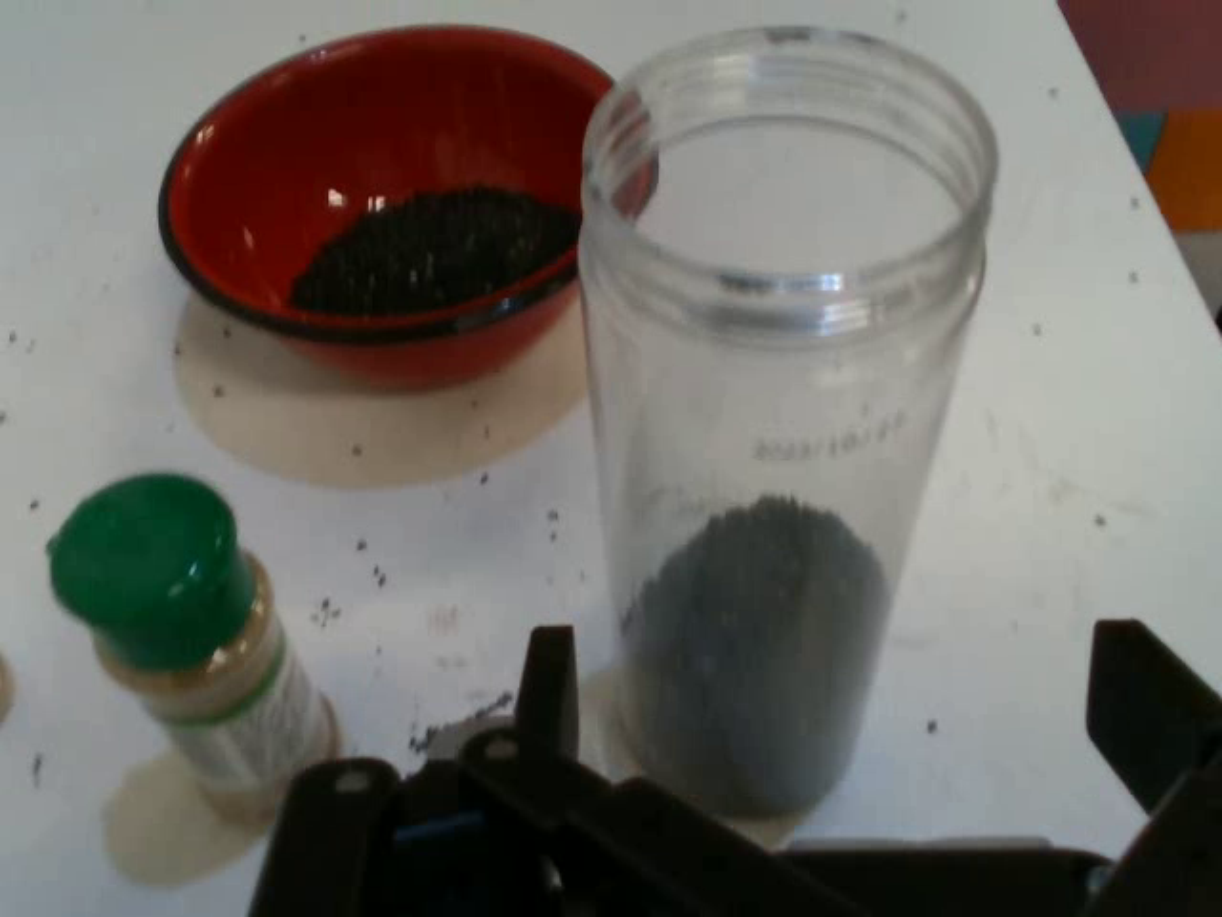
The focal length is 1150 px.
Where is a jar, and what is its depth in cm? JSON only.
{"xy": [776, 419], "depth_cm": 17.7}
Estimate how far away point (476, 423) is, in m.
0.38
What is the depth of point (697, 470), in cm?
19.2
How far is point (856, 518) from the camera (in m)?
0.20
